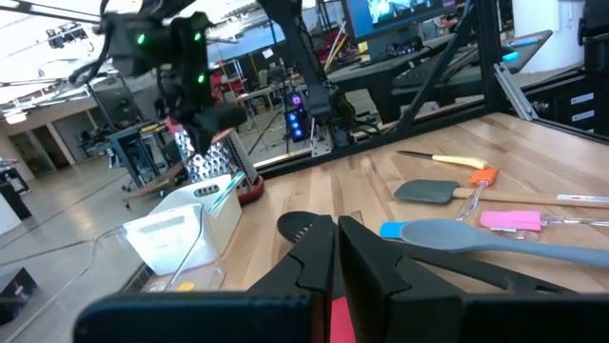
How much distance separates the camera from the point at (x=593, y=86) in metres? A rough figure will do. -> about 0.73 m
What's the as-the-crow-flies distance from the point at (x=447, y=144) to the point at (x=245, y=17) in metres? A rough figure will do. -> about 3.80 m
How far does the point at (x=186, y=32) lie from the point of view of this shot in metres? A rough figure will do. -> about 0.42 m
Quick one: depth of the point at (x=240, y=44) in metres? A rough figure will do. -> about 3.88 m
